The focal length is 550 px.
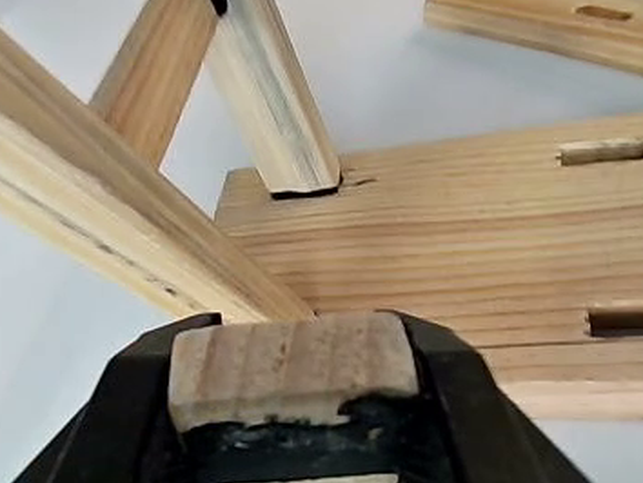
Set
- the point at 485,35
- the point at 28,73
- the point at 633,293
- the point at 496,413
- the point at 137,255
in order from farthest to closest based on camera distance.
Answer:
the point at 485,35
the point at 633,293
the point at 137,255
the point at 28,73
the point at 496,413

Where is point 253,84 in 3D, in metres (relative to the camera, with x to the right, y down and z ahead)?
(-0.030, -0.068, 0.245)

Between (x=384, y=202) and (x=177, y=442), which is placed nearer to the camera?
(x=177, y=442)

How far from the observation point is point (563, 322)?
206 mm

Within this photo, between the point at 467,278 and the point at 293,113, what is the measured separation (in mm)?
106

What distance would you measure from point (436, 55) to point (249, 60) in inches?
6.82

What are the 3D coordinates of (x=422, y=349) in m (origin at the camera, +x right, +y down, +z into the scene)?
(0.014, 0.015, 0.076)

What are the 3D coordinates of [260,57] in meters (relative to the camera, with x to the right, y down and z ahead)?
(-0.026, -0.077, 0.237)

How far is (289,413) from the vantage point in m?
0.068

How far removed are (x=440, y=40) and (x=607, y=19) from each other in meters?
0.097

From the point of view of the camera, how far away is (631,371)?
0.617 feet

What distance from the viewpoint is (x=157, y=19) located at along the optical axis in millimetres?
187

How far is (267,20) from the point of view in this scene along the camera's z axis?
0.758 ft

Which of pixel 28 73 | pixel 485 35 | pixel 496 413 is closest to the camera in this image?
pixel 496 413

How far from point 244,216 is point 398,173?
81mm

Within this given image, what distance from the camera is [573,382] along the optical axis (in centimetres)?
19.0

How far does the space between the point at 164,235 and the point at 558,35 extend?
279mm

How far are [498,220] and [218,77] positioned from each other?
5.34 inches

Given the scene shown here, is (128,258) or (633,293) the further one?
(633,293)

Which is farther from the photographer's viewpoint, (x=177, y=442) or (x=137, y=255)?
(x=137, y=255)

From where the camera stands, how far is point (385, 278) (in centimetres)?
23.8

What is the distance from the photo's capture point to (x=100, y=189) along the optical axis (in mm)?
126

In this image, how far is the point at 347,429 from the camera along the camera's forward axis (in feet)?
0.228
